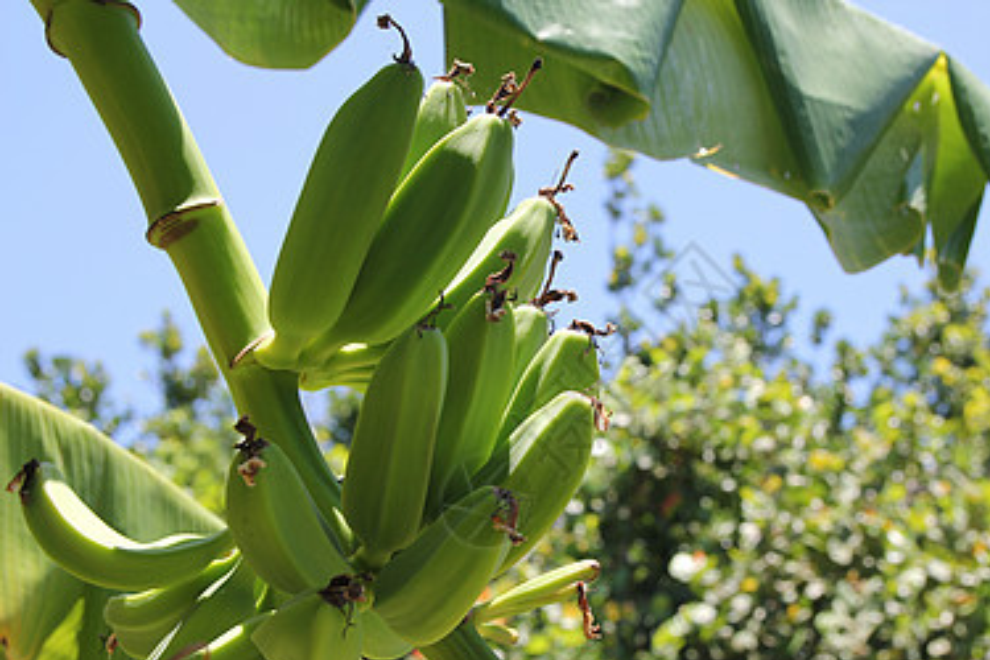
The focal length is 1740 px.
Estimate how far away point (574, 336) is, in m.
0.890
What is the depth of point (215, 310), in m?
0.796
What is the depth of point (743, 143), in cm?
102.3
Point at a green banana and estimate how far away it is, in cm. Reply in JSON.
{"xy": [341, 209], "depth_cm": 76.7}
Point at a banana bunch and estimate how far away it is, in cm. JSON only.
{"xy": [415, 444], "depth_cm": 77.6}
